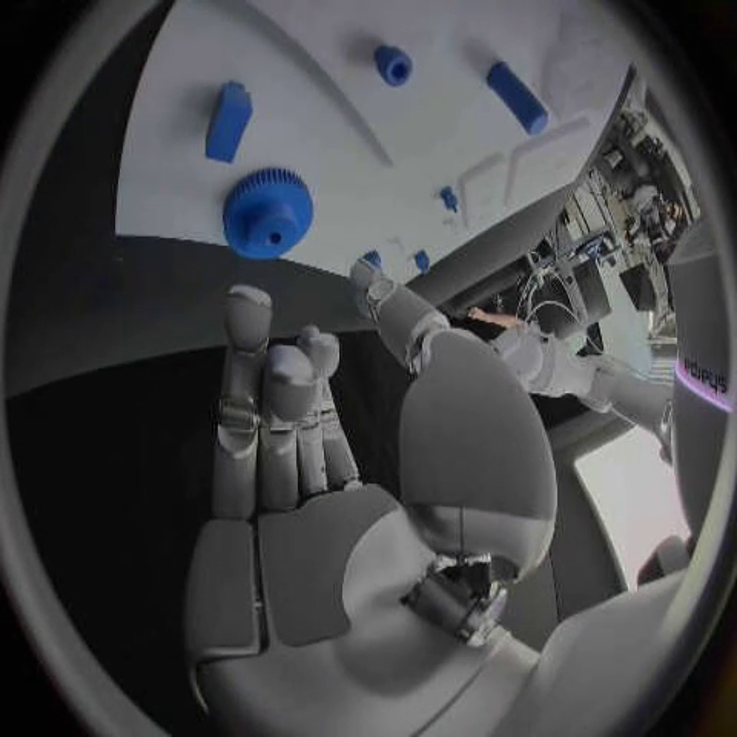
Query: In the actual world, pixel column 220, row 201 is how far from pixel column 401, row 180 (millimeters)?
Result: 135 mm
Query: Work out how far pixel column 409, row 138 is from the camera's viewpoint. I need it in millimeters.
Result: 97 mm
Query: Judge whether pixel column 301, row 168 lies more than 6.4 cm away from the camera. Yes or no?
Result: yes
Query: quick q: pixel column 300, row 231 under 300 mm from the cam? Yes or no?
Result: yes
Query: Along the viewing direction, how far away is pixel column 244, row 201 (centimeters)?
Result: 9.3 cm
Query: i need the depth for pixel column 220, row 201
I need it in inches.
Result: 3.7 in
